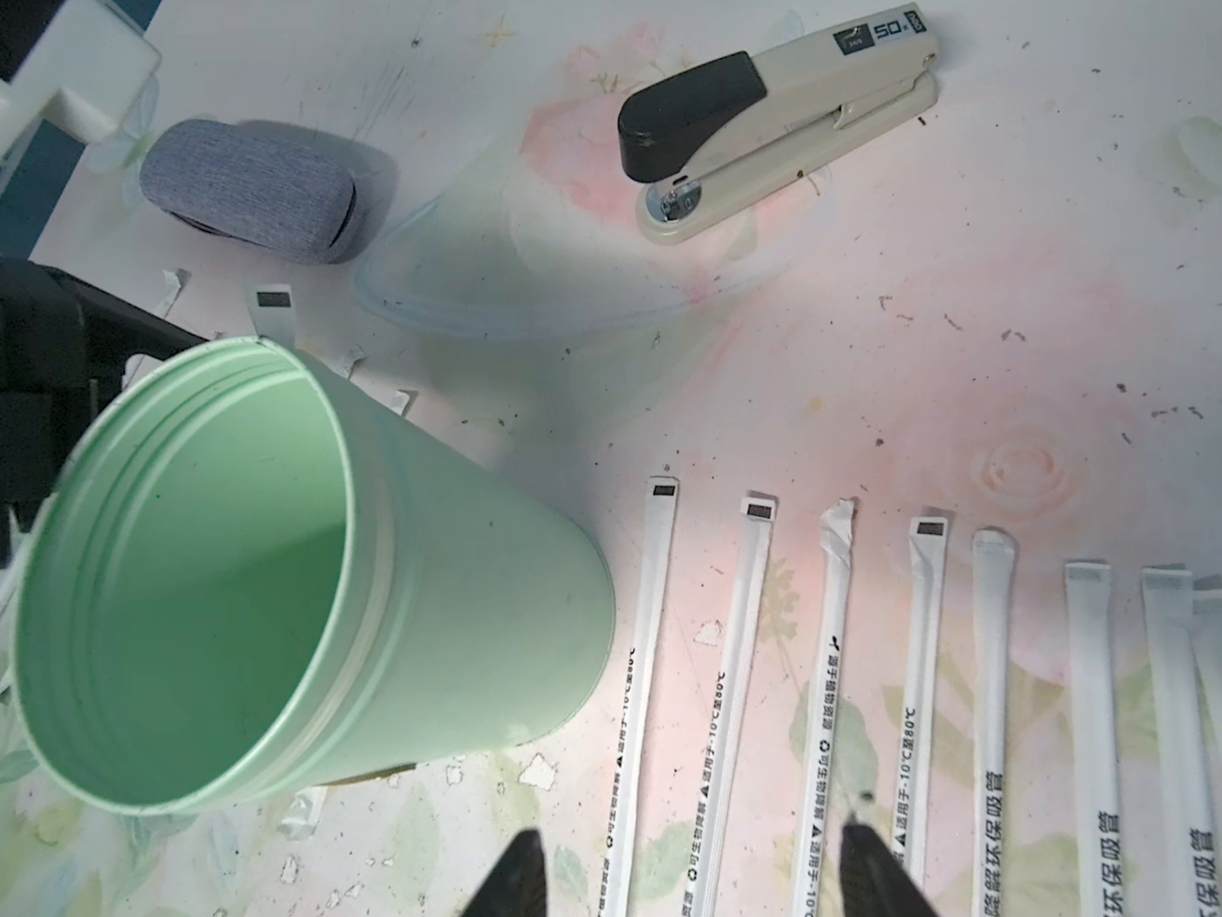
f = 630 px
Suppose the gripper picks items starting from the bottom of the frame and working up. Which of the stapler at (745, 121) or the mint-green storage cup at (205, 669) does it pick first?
the mint-green storage cup
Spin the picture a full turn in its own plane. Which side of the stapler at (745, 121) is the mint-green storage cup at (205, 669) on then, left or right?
left
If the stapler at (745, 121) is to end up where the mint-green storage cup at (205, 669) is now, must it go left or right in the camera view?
left
